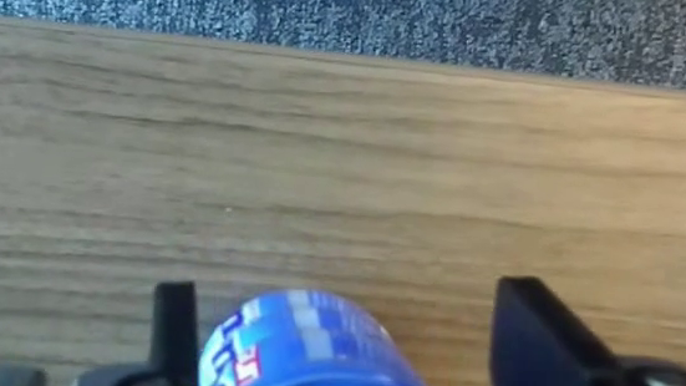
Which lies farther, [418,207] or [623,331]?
[418,207]

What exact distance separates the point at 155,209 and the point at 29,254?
3.9cm

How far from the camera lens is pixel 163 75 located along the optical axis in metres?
0.251

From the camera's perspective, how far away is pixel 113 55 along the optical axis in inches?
9.79

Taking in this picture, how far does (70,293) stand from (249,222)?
0.056m

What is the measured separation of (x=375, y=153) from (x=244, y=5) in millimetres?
751

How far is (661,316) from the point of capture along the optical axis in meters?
0.271

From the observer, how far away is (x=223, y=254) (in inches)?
10.10

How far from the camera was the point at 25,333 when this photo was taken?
0.827ft

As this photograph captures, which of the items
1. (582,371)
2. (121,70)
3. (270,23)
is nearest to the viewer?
(582,371)

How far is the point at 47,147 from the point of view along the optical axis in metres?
0.249

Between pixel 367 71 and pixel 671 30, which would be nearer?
pixel 367 71

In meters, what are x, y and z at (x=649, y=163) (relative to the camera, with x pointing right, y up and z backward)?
(0.082, 0.008, -0.267)

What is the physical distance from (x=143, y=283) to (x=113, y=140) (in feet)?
0.137

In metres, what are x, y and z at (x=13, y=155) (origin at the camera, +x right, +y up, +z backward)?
(-0.093, 0.011, -0.248)

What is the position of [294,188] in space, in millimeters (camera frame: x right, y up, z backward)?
(-14, 1, -257)

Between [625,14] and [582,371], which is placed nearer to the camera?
[582,371]

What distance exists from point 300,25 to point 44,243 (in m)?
0.759

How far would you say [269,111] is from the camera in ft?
0.835

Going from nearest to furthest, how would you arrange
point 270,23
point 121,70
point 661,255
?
point 121,70 → point 661,255 → point 270,23

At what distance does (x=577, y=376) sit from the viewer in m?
0.142

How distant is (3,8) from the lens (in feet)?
3.115

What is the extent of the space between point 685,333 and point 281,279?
0.113 meters
